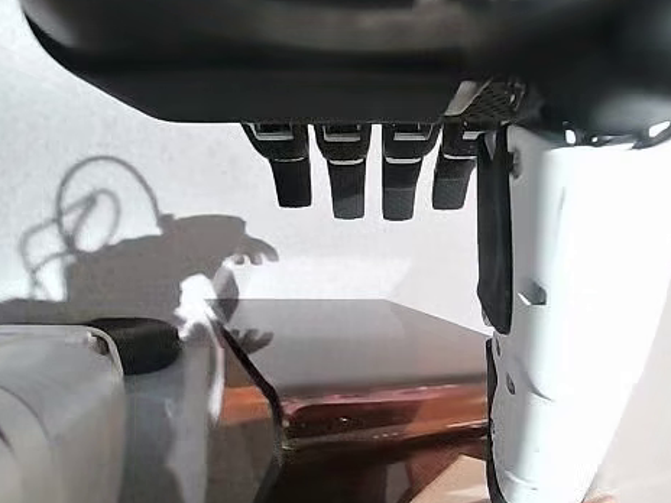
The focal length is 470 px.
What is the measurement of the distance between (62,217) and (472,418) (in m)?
0.491

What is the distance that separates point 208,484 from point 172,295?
0.233 meters

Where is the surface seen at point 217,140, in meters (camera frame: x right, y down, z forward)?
(-0.149, -0.142, 0.616)

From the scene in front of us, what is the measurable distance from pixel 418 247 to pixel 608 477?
55.8 centimetres

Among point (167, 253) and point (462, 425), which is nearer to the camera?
point (462, 425)

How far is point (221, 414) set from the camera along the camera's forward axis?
594 millimetres

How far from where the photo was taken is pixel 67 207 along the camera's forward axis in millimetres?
555

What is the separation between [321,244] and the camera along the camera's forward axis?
2.153 ft

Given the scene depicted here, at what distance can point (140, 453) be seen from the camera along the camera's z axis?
1.849 ft

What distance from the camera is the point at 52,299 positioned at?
0.544 meters

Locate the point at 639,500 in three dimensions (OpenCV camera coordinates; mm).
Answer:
(568, 466, 821)

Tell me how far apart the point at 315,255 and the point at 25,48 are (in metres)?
0.406

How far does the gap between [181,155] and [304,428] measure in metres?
0.442

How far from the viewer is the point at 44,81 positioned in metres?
0.556

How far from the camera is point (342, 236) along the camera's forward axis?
2.190ft

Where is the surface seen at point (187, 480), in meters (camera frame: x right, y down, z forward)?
(-0.174, 0.272, 0.576)

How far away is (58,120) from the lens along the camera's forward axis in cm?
55.8

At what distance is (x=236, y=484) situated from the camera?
1.929 feet

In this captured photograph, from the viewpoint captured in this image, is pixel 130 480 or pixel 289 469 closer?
pixel 289 469

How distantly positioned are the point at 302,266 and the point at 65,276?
0.891 ft

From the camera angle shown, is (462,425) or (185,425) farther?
(185,425)
